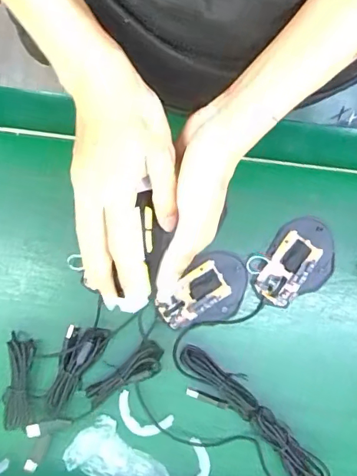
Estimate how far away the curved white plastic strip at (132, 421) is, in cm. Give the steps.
Edge pixels: (119, 395), (172, 425)
Actual size ≈ 6.6 cm
Apparent size = √((172 - 119)² + (425 - 395)²) = 61 px
Focal length ≈ 470 px
Distance = focal length × actual size / apparent size = 470 × 6.6 / 61 = 50.9 cm
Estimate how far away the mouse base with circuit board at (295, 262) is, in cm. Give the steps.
Edge pixels: (259, 297), (329, 230)
Actual size ≈ 11.0 cm
Apparent size = √((329 - 259)² + (297 - 230)²) = 97 px
Distance = focal length × actual size / apparent size = 470 × 11.0 / 97 = 53.3 cm
